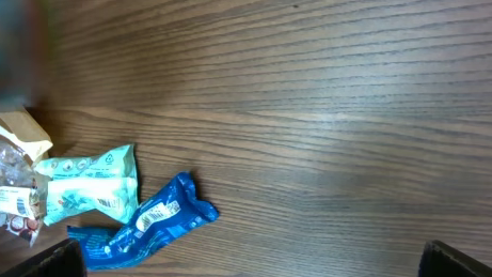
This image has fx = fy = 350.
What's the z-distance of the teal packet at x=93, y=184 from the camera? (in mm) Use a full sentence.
The z-distance from the camera to the teal packet at x=93, y=184 is 361 mm.

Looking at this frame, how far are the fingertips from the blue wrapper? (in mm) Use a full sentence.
Measured from the fingertips, the blue wrapper is 255 mm away.

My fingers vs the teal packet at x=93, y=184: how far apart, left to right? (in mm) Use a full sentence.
The left/right displacement of the teal packet at x=93, y=184 relative to the tool tip is 165 mm left.

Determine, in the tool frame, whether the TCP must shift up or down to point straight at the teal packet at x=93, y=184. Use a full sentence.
For pointing at the teal packet at x=93, y=184, the required vertical shift in the gripper's own frame is down.

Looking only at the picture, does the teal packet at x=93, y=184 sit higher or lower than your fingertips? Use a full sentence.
The teal packet at x=93, y=184 is higher in the picture.

